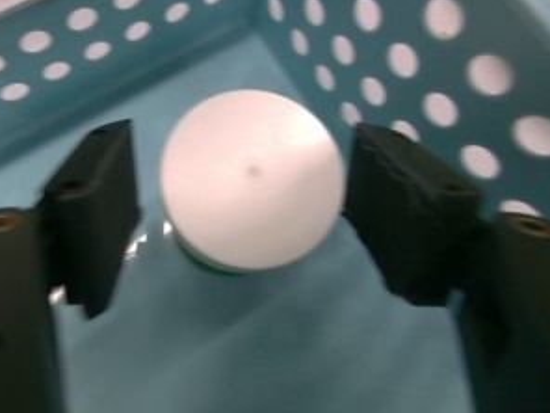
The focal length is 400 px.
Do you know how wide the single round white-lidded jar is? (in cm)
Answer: 4.0
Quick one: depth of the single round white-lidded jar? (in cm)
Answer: 8.7
